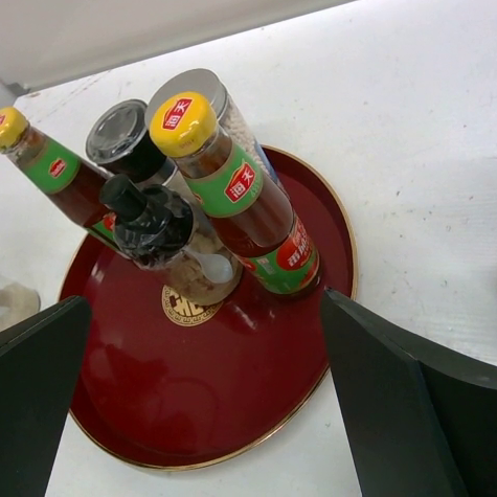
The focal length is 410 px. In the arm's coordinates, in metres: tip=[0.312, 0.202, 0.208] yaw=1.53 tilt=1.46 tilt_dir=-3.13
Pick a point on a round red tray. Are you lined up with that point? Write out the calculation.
Round red tray: at (186, 384)
Spot straight below the gripper: (332, 404)
Error right in the image ≈ -0.117 m
Error up in the image ≈ 0.028 m
Image right, in the arm's axes = (cos(yaw), sin(yaw)) = (cos(1.53), sin(1.53)) = (0.041, 0.999)
Image up, in the arm's axes = (-sin(yaw), cos(yaw)) = (-0.999, 0.041)
Move = error right × image right + error up × image up = -0.117 × (0.041, 0.999) + 0.028 × (-0.999, 0.041) = (-0.033, -0.116) m
Goal = tip + move = (0.312, 0.202) + (-0.033, -0.116) = (0.279, 0.086) m
Distance to move = √((-0.033)² + (-0.116)²) = 0.121 m
Lined up (within 0.02 m)? 0.121 ≥ 0.02, so no
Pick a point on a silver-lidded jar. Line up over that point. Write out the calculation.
Silver-lidded jar: at (200, 81)
Spot straight below the gripper: (332, 404)
Error right in the image ≈ -0.019 m
Error up in the image ≈ 0.176 m
Image right, in the arm's axes = (cos(yaw), sin(yaw)) = (cos(1.53), sin(1.53)) = (0.041, 0.999)
Image up, in the arm's axes = (-sin(yaw), cos(yaw)) = (-0.999, 0.041)
Move = error right × image right + error up × image up = -0.019 × (0.041, 0.999) + 0.176 × (-0.999, 0.041) = (-0.177, -0.012) m
Goal = tip + move = (0.312, 0.202) + (-0.177, -0.012) = (0.135, 0.190) m
Distance to move = √((-0.177)² + (-0.012)²) = 0.177 m
Lined up before the move (within 0.02 m)? 0.177 ≥ 0.02, so no
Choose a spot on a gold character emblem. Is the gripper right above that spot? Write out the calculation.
Gold character emblem: at (184, 313)
Spot straight below the gripper: (332, 404)
Error right in the image ≈ -0.120 m
Error up in the image ≈ 0.092 m
Image right, in the arm's axes = (cos(yaw), sin(yaw)) = (cos(1.53), sin(1.53)) = (0.041, 0.999)
Image up, in the arm's axes = (-sin(yaw), cos(yaw)) = (-0.999, 0.041)
Move = error right × image right + error up × image up = -0.120 × (0.041, 0.999) + 0.092 × (-0.999, 0.041) = (-0.097, -0.116) m
Goal = tip + move = (0.312, 0.202) + (-0.097, -0.116) = (0.215, 0.086) m
Distance to move = √((-0.097)² + (-0.116)²) = 0.151 m
Lined up (within 0.02 m)? 0.151 ≥ 0.02, so no
